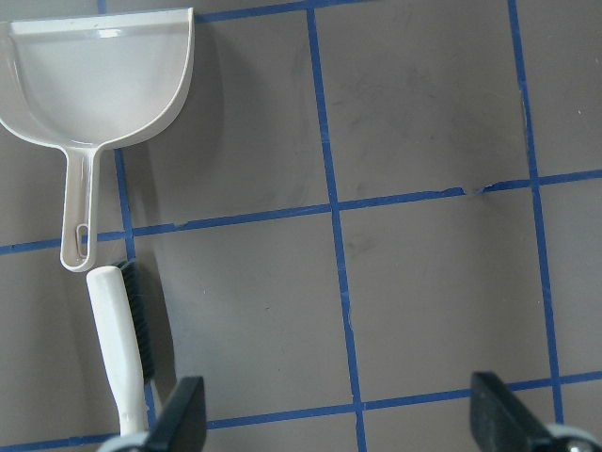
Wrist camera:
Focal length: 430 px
how long the handle at (78, 253) is in centimetres? Use a full sentence.
The overall length of the handle at (78, 253) works out to 12.9 cm.
Please report the distance between the lens and the dustpan. I need it in centimetres. Use a full sentence.
From where the picture was taken, the dustpan is about 51.0 cm away.
Give me the range from the camera to the handle at (78, 253). I need it in centimetres. Use a full sentence.
The camera depth at the handle at (78, 253) is 46.0 cm.
Does the handle at (78, 253) fit in 5 cm of space side to side?
yes
